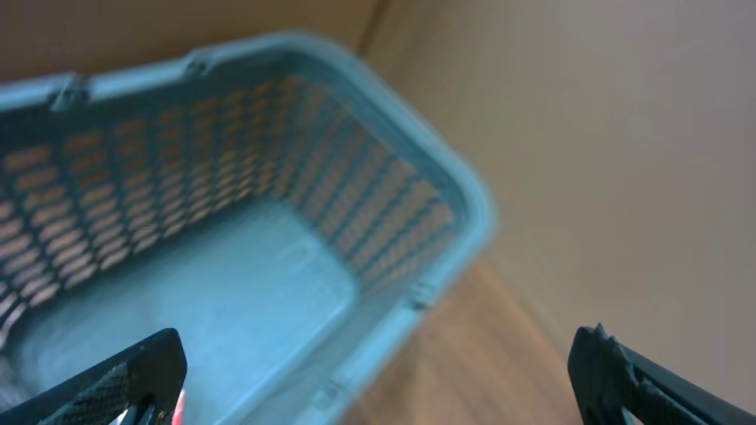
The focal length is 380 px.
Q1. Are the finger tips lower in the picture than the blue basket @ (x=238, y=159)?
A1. yes

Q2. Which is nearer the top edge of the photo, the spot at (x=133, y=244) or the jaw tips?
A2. the spot at (x=133, y=244)

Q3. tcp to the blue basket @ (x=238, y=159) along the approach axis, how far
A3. 0.394 m

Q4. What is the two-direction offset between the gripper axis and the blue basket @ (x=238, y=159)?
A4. left by 0.178 m / down by 0.080 m

